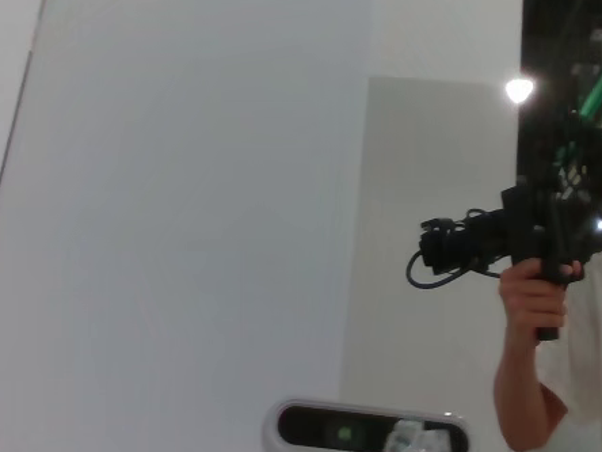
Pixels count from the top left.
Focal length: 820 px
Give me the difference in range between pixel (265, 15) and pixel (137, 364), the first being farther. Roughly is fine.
0.16m.

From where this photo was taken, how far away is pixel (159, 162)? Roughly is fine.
0.91m.

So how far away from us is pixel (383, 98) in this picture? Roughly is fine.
2.04m.

